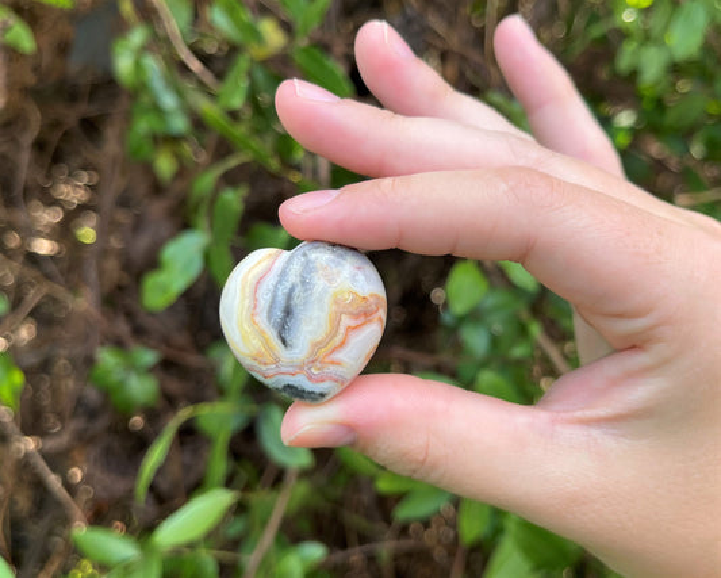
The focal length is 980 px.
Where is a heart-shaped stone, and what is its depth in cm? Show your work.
Pixel: (305, 317)
Edges: (221, 322), (384, 312)
Size in pixels = √((384 − 221)² + (322 − 312)²) = 163 px
Actual size ≈ 3.0 cm
Depth = focal length × actual size ÷ size in pixels = 980 × 3.0 ÷ 163 = 18.0 cm
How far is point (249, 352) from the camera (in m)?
0.181
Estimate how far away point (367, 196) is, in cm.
17.5
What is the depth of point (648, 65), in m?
0.242
